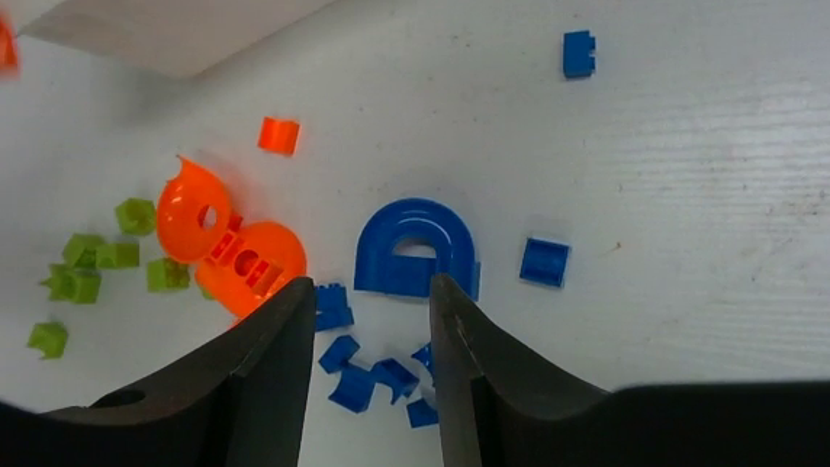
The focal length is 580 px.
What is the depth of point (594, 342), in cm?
21.0
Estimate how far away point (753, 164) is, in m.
0.20
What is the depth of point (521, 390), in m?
0.07
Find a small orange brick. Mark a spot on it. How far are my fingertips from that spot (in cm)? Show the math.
Where the fingertips would meet: at (371, 287), depth ≈ 14.9 cm
Small orange brick: at (279, 134), depth ≈ 27.9 cm
Ahead = object depth - fingertip depth = 27.9 - 14.9 = 13.0 cm
Right of the fingertips ≈ -4.9 cm
Down from the fingertips ≈ -5.8 cm
Straight-line distance = sqrt(ahead^2 + right^2 + down^2) = sqrt(13.0^2 + (-4.9)^2 + (-5.8)^2) = 15.1 cm
